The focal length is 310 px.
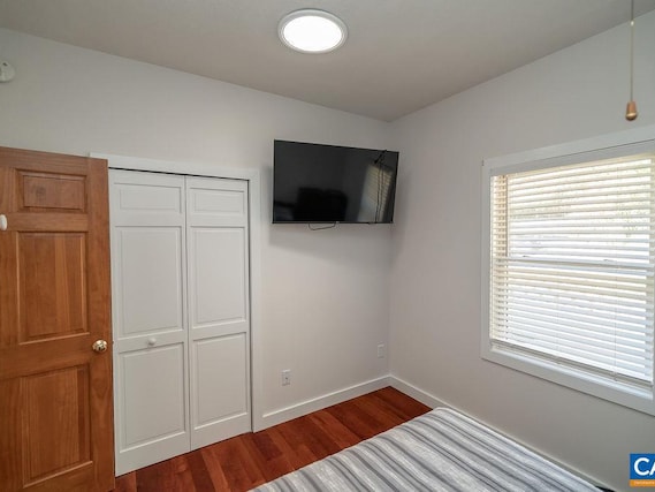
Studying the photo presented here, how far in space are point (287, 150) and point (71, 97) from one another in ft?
4.33

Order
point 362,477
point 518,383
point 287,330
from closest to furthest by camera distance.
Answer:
point 362,477
point 518,383
point 287,330

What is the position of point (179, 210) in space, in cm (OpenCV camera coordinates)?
(-104, -25, 224)

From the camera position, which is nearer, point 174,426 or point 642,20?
point 642,20

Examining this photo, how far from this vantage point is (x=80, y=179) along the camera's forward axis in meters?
1.84

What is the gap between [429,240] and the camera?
2.78 metres

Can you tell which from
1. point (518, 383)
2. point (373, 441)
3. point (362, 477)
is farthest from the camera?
point (518, 383)

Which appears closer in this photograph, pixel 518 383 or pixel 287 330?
pixel 518 383

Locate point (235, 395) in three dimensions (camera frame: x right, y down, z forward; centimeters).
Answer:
(-72, 118, 248)

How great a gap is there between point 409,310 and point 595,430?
5.11ft

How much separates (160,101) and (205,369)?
1.93 m

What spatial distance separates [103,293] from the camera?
1.90 meters

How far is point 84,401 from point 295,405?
4.93 feet

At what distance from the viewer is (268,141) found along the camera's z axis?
256 cm

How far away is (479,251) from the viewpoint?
7.73ft

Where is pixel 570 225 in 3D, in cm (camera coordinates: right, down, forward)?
(152, -13, 187)

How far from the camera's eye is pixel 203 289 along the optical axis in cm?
235

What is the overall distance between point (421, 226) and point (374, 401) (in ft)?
5.70

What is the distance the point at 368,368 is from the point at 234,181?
2.22 metres

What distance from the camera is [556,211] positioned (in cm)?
193

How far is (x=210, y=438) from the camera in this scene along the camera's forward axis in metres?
2.38

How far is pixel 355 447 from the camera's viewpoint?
4.63 feet

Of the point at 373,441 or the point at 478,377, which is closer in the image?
the point at 373,441
